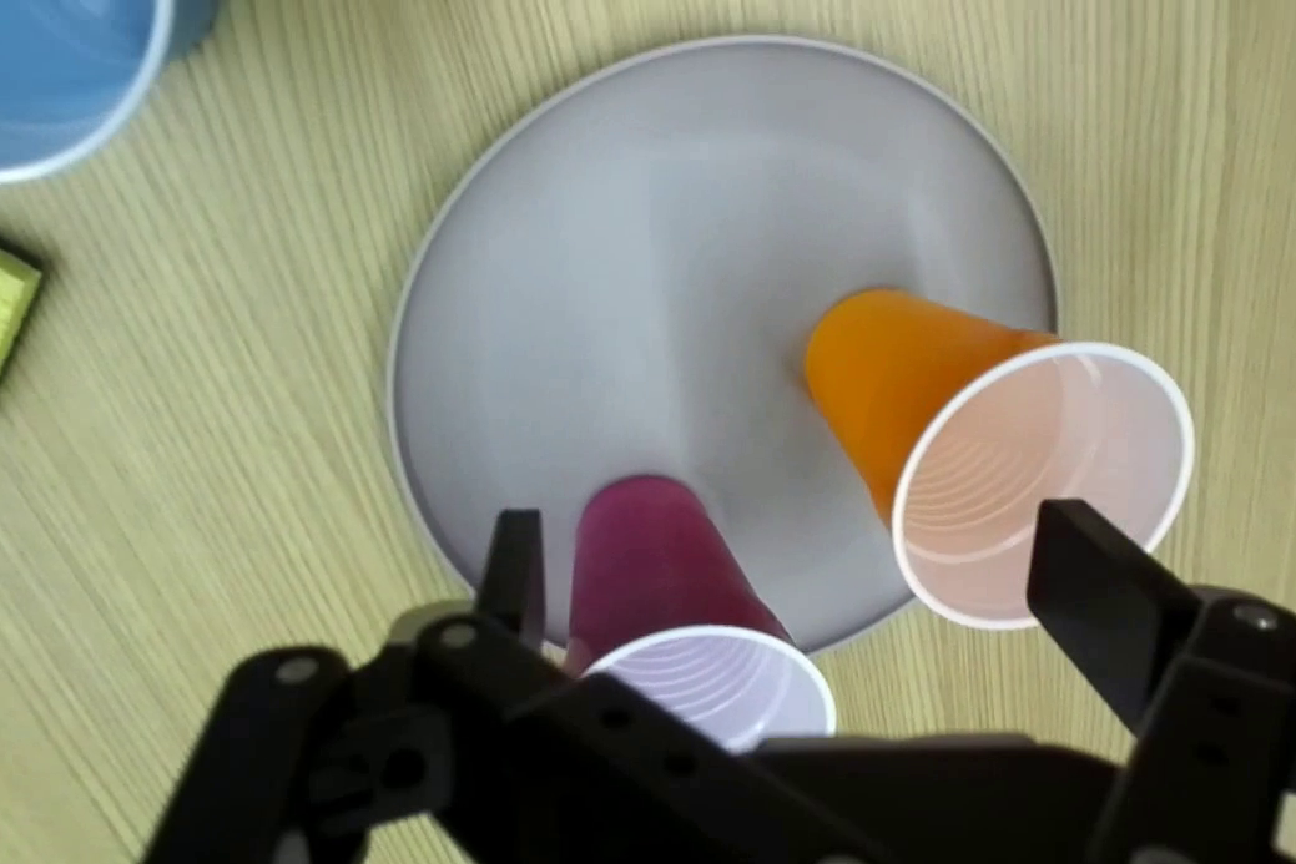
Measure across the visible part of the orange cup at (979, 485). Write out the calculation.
True span: about 8.4 cm
Endpoints: (946, 616), (1019, 330)
Apparent span = sqrt((1019 - 946)^2 + (616 - 330)^2) = 295 px
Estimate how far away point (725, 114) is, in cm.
31.9
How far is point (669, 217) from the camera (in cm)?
33.4
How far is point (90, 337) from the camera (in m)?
0.333
